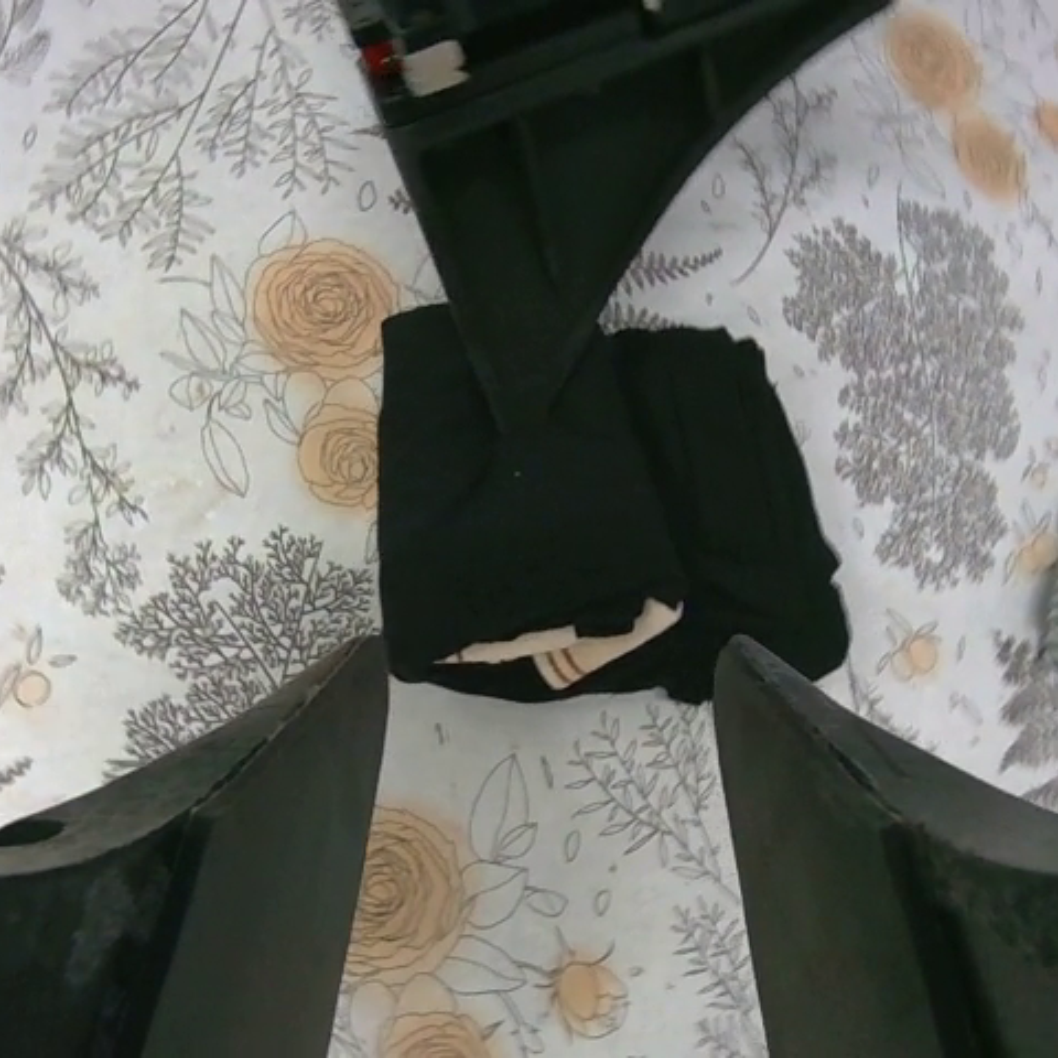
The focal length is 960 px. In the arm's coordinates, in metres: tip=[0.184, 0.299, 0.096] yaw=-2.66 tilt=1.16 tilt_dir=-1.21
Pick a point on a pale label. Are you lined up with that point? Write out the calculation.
Pale label: pixel (578, 653)
Spot straight below the gripper: (447, 710)
Offset right in the picture ≈ 0.027 m
Offset up in the picture ≈ 0.012 m
Picture right, in the arm's axes = (cos(yaw), sin(yaw)) = (cos(-2.66), sin(-2.66)) = (-0.886, -0.463)
Picture up, in the arm's axes = (-sin(yaw), cos(yaw)) = (0.463, -0.886)
Move = offset right * picture right + offset up * picture up = 0.027 * (-0.886, -0.463) + 0.012 * (0.463, -0.886) = (-0.018, -0.023) m
Target = tip + move = (0.184, 0.299) + (-0.018, -0.023) = (0.166, 0.276) m
Length of the move = sqrt((-0.018)^2 + (-0.023)^2) = 0.029 m
Lined up (within 0.02 m)? 0.029 >= 0.02, so no
